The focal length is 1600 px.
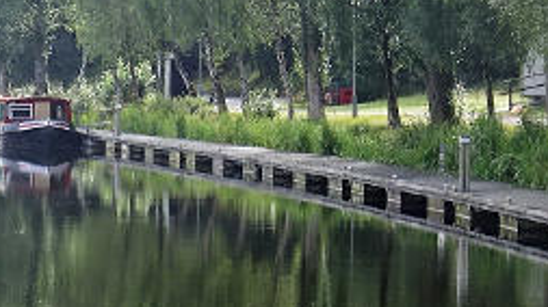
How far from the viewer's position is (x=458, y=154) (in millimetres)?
36186

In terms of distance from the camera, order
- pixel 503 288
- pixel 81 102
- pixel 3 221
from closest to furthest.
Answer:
pixel 503 288 < pixel 3 221 < pixel 81 102

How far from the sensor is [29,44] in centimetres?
7456

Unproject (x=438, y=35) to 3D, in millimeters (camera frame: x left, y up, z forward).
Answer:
(-3913, 2812, 38319)

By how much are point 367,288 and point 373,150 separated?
1721 cm

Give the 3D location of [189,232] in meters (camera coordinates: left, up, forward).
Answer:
(1.73, -1.62, 32.78)

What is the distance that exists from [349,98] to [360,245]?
40688mm

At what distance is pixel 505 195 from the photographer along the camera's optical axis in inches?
1240

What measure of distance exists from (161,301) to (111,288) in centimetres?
157

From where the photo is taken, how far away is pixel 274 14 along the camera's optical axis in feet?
167

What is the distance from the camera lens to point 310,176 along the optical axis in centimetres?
4113

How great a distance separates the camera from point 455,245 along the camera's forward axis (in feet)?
96.2

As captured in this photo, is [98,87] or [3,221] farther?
[98,87]

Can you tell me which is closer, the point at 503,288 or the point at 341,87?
the point at 503,288

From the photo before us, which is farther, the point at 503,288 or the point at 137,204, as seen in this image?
the point at 137,204

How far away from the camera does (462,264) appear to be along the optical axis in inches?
1059

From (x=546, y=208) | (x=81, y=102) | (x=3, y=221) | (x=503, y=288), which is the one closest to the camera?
(x=503, y=288)

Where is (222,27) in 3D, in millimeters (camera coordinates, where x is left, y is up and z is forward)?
(1721, 4193, 52895)

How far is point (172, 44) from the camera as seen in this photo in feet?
212

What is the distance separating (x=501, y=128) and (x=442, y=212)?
3.86m

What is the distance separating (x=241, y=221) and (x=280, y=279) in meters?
8.73

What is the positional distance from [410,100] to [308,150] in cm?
2417

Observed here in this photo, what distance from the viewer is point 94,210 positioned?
3747 centimetres
